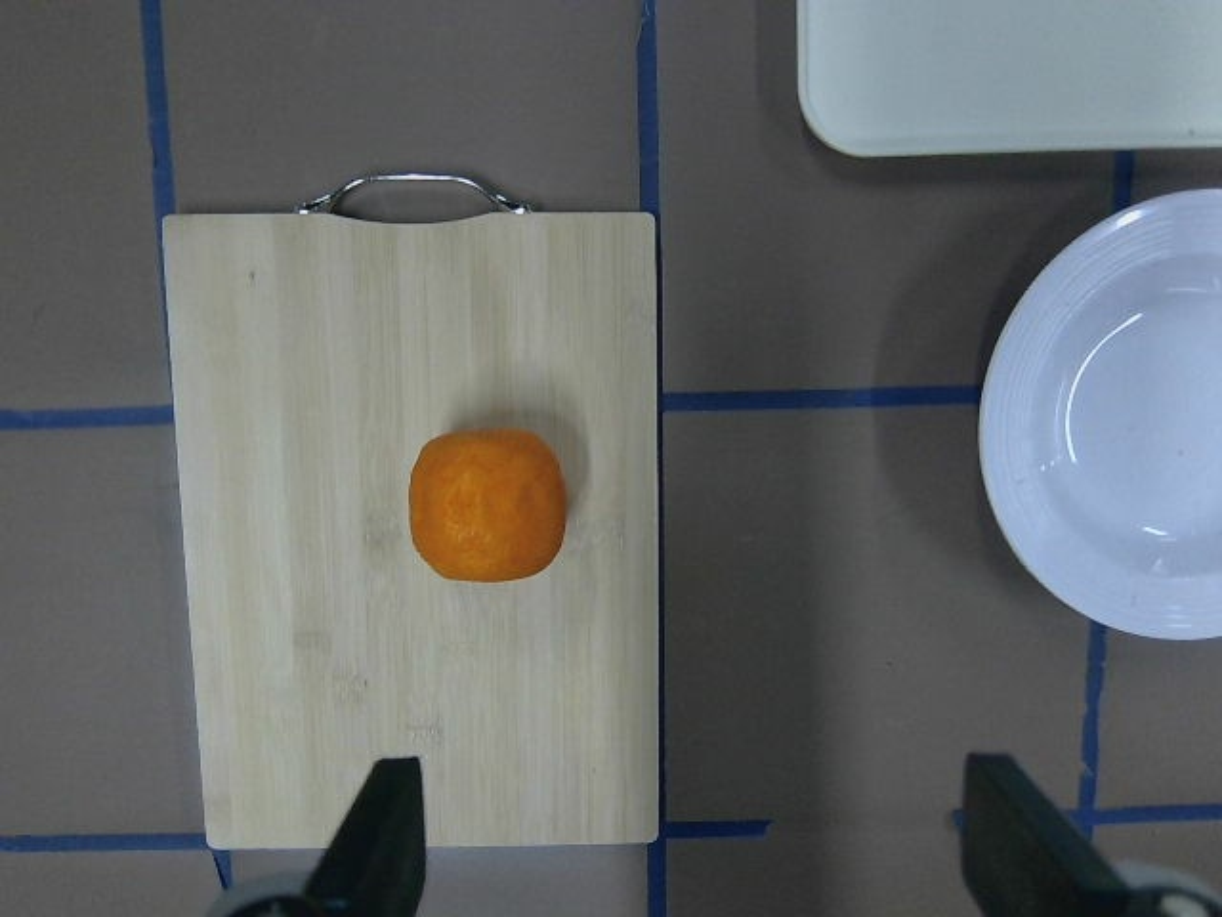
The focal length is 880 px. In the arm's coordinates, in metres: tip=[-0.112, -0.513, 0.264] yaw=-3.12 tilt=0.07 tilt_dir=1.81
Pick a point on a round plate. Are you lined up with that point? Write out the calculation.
Round plate: pixel (1100, 405)
Where the gripper would land: (634, 489)
Error right in the picture ~ 0.215 m
Error up in the picture ~ 0.035 m
Picture right, in the arm's axes = (cos(yaw), sin(yaw)) = (cos(-3.12), sin(-3.12)) = (-1.000, -0.022)
Picture up, in the arm's axes = (-sin(yaw), cos(yaw)) = (0.022, -1.000)
Move = error right * picture right + error up * picture up = 0.215 * (-1.000, -0.022) + 0.035 * (0.022, -1.000) = (-0.214, -0.040) m
Goal = tip + move = (-0.112, -0.513) + (-0.214, -0.040) = (-0.326, -0.553) m
Length of the move = sqrt((-0.214)**2 + (-0.040)**2) = 0.218 m
Lined up (within 0.02 m)? 0.218 >= 0.02, so no
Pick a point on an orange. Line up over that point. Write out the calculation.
Orange: pixel (485, 495)
Where the gripper would land: (634, 489)
Error right in the picture ~ -0.062 m
Error up in the picture ~ 0.009 m
Picture right, in the arm's axes = (cos(yaw), sin(yaw)) = (cos(-3.12), sin(-3.12)) = (-1.000, -0.022)
Picture up, in the arm's axes = (-sin(yaw), cos(yaw)) = (0.022, -1.000)
Move = error right * picture right + error up * picture up = -0.062 * (-1.000, -0.022) + 0.009 * (0.022, -1.000) = (0.062, -0.008) m
Goal = tip + move = (-0.112, -0.513) + (0.062, -0.008) = (-0.050, -0.521) m
Length of the move = sqrt(0.062**2 + (-0.008)**2) = 0.063 m
Lined up before the move (within 0.02 m)? 0.063 >= 0.02, so no
